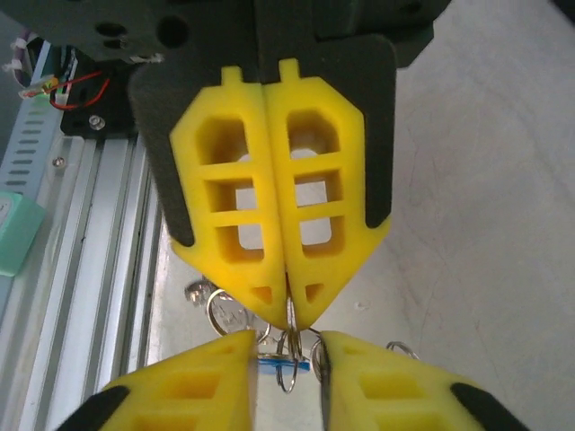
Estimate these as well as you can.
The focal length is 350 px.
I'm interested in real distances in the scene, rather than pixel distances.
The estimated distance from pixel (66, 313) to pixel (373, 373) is 0.276m.
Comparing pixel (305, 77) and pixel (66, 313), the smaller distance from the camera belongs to pixel (305, 77).
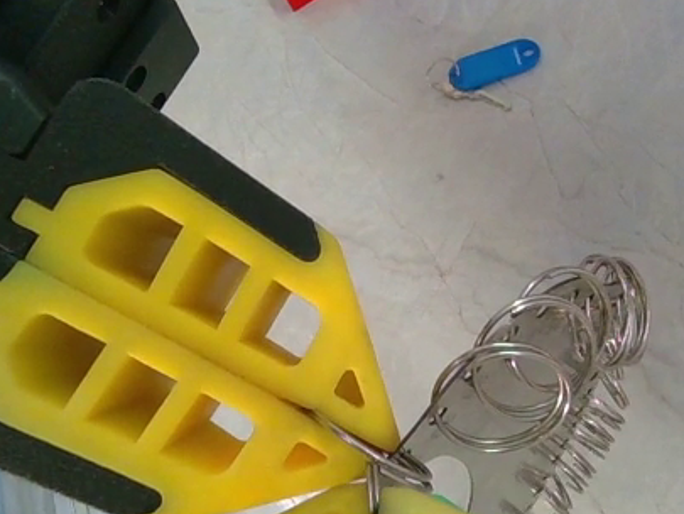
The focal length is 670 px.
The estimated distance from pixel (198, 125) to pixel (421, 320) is 0.205m.
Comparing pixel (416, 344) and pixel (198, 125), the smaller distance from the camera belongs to pixel (416, 344).
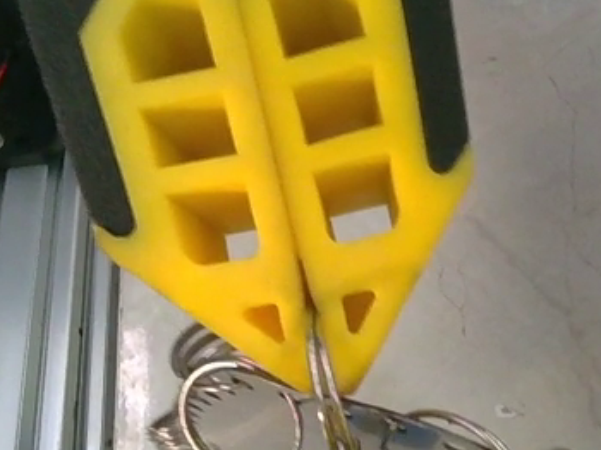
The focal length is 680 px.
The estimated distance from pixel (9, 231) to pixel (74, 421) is 0.106m.
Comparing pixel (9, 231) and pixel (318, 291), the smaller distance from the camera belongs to pixel (318, 291).
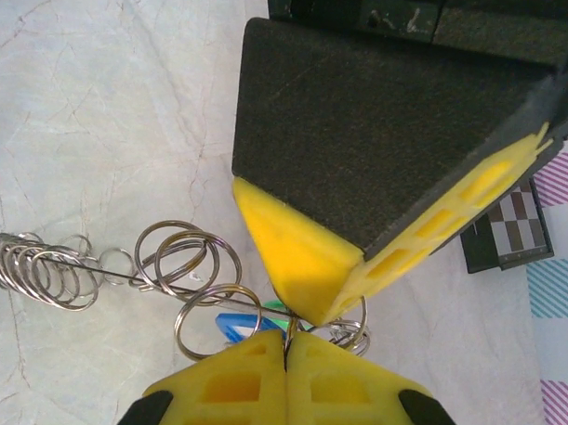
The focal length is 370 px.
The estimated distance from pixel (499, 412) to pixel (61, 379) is 0.474m.
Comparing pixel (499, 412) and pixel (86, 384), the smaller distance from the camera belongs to pixel (86, 384).
